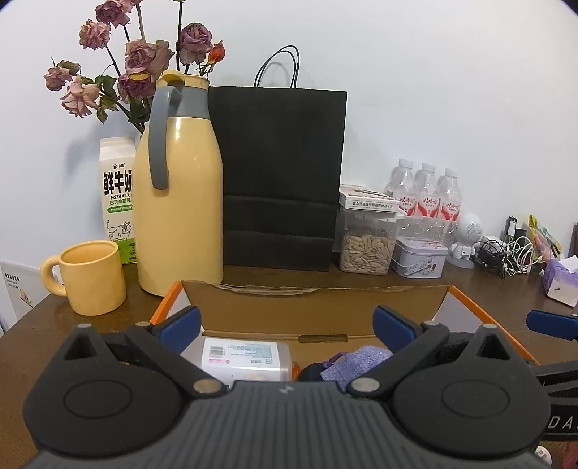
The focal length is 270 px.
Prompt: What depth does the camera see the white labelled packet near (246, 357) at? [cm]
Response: 17.7 cm

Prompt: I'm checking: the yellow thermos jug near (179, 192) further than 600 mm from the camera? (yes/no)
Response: no

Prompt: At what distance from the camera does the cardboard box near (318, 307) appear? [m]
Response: 0.288 m

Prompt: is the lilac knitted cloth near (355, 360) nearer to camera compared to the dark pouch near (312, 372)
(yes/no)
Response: yes

